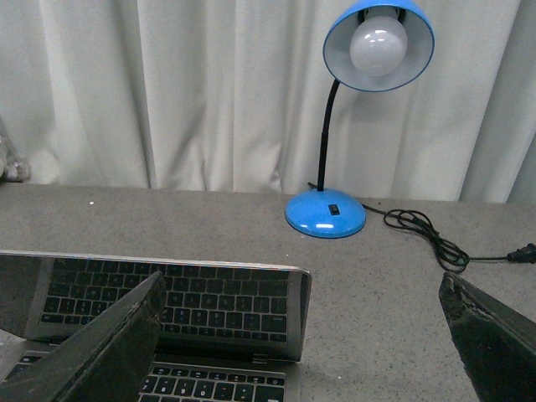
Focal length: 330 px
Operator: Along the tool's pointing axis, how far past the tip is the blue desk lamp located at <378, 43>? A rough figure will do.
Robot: approx. 0.31 meters
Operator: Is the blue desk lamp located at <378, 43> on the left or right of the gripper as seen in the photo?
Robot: right
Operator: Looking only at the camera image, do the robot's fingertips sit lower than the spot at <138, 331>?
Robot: no
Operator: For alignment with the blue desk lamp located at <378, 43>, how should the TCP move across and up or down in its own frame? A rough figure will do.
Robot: right 0.11 meters, up 0.04 meters
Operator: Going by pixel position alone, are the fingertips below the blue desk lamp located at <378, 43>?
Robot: yes
